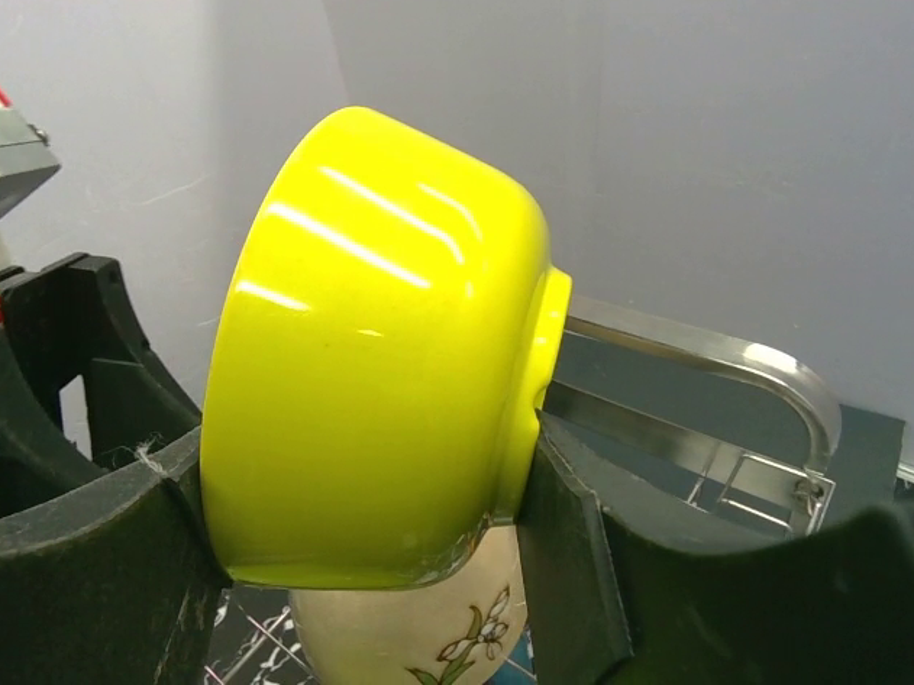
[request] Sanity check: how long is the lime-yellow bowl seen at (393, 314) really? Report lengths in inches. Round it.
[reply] 3 in
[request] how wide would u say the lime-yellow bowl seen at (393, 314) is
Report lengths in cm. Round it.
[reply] 6 cm
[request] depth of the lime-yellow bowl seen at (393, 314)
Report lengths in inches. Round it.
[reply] 4 in
